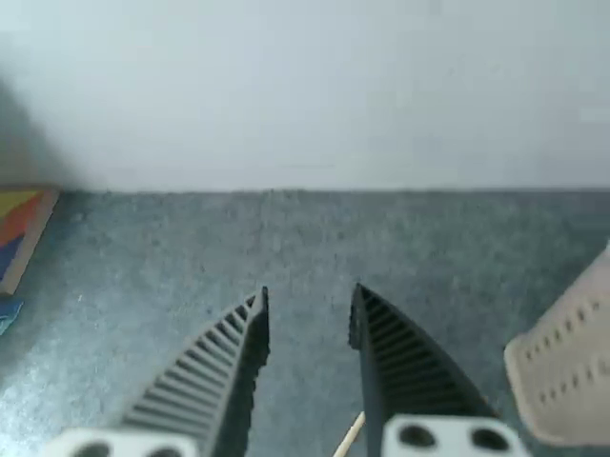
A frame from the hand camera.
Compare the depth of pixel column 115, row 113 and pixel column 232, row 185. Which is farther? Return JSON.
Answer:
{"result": "pixel column 232, row 185"}
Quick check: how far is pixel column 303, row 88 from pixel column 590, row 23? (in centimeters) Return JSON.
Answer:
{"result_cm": 18}
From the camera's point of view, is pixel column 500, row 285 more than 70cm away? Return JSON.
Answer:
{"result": false}
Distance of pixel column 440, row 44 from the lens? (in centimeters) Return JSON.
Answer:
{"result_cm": 27}
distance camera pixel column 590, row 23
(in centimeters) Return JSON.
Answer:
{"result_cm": 26}
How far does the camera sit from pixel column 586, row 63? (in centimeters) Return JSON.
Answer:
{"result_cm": 28}
